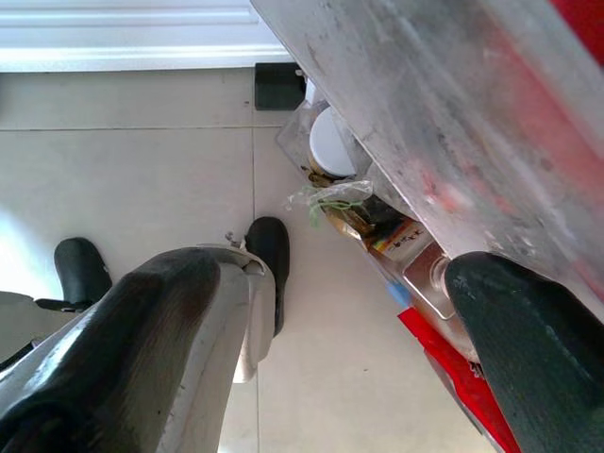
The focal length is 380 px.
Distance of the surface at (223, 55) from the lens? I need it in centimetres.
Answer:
roughly 55.4 cm
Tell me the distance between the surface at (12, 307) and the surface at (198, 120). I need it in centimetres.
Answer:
roughly 37.1 cm
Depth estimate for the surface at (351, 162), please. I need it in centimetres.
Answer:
roughly 40.7 cm
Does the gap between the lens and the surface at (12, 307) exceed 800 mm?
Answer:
no
